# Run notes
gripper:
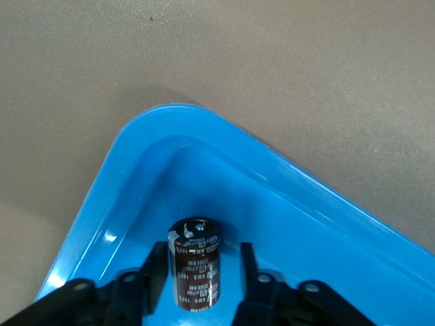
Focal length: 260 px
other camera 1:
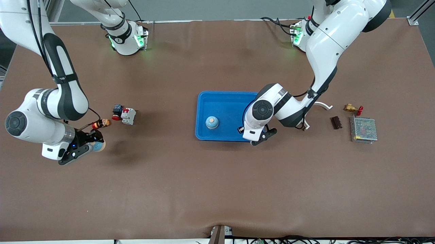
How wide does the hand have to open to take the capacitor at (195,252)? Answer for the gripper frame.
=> 2.7 centimetres
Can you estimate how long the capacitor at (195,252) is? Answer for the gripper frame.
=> 5.1 centimetres
